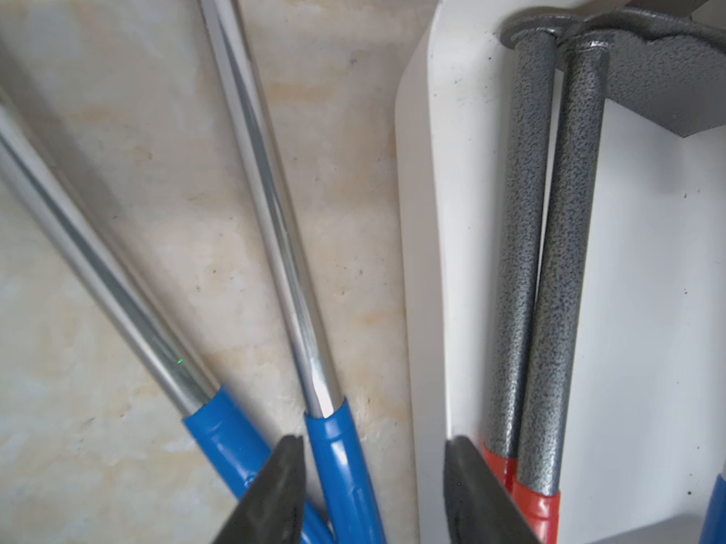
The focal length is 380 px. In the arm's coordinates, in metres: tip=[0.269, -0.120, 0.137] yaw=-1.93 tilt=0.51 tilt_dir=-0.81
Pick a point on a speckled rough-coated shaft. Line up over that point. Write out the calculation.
Speckled rough-coated shaft: at (554, 322)
Where the gripper would land: (311, 325)
Offset right in the image ≈ 0.125 m
Offset up in the image ≈ -0.001 m
Image right, in the arm's axes = (cos(yaw), sin(yaw)) = (cos(-1.93), sin(-1.93)) = (-0.352, -0.936)
Image up, in the arm's axes = (-sin(yaw), cos(yaw)) = (0.936, -0.352)
Move = offset right × image right + offset up × image up = 0.125 × (-0.352, -0.936) + (-0.001) × (0.936, -0.352) = (-0.045, -0.117) m
Target = tip + move = (0.269, -0.120) + (-0.045, -0.117) = (0.224, -0.237) m
Distance to move = √((-0.045)² + (-0.117)²) = 0.125 m
Lined up before moving (within 0.02 m)? 0.125 ≥ 0.02, so no
